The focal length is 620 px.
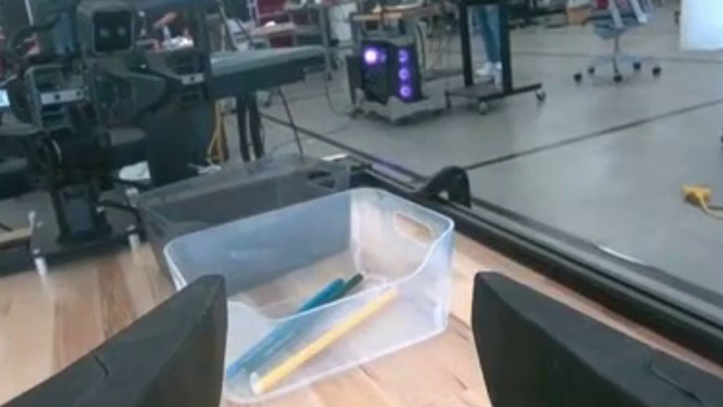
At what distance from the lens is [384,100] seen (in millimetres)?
5333

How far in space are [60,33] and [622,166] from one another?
3423mm

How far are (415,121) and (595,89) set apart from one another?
1.513 meters

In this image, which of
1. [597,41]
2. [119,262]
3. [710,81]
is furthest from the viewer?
[597,41]

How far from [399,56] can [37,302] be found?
15.622ft

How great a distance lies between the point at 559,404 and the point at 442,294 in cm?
38.4

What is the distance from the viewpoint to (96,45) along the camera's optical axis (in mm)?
563

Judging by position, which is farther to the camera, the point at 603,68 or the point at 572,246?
the point at 603,68

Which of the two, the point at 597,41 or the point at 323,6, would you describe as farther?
the point at 597,41

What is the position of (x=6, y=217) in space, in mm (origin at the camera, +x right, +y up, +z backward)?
(-564, -23, -928)

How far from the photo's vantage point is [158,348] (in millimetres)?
75

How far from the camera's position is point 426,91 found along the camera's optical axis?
567.9 centimetres

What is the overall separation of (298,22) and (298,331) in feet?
16.424

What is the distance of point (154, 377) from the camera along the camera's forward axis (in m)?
0.068

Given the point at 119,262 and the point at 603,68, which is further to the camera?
the point at 603,68

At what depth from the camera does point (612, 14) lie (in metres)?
5.851

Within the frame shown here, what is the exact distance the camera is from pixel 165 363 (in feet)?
0.233

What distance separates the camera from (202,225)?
2.268ft

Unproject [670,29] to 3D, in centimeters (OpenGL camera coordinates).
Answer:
(283.7, 161.7, -606.6)

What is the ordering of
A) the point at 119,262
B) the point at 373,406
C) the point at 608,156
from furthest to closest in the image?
the point at 608,156
the point at 119,262
the point at 373,406

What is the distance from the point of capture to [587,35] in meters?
6.271

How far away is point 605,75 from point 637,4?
2.764 ft

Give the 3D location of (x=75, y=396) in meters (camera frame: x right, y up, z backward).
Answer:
(-0.030, -0.020, -0.062)
